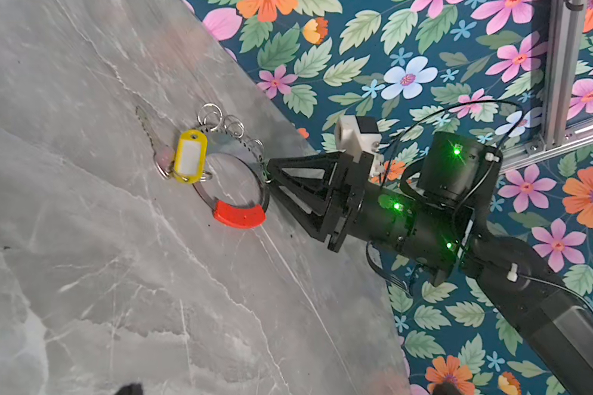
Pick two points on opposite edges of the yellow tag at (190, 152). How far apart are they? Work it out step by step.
Actual span ≈ 4.2 cm
Edge pixels: (186, 183), (194, 129)
Span in the image = √((194 − 186)² + (183 − 129)²) = 55 px
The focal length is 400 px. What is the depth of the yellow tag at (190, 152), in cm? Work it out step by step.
Depth = focal length × actual span / span in the image = 400 × 4.2 / 55 = 30.5 cm
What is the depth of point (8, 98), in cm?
20.5
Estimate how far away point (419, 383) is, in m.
0.800
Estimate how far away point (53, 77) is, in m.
0.234
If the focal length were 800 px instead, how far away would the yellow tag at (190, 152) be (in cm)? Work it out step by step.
Depth = focal length × actual span / span in the image = 800 × 4.2 / 55 = 61.1 cm
